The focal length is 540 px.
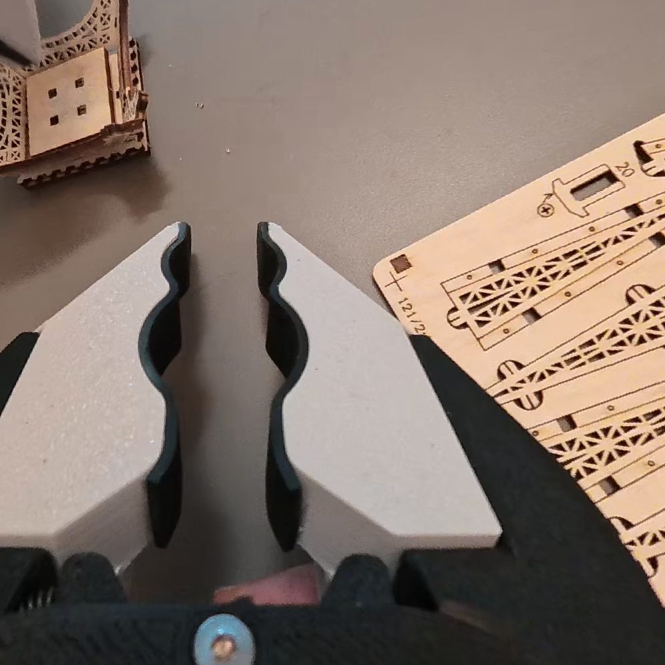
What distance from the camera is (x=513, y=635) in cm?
6.3

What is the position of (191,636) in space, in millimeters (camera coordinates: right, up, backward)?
(-14, -28, -52)

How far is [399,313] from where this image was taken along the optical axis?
0.15 m

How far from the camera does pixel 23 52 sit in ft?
0.42

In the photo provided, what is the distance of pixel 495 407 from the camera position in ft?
0.29

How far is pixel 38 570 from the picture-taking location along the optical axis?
0.06 m

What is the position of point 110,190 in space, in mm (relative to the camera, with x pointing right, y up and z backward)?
(-76, 49, -166)

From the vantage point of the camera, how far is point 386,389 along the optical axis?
88mm

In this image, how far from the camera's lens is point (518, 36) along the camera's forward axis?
0.16 meters

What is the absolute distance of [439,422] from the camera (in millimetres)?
84

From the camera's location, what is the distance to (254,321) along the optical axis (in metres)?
0.15
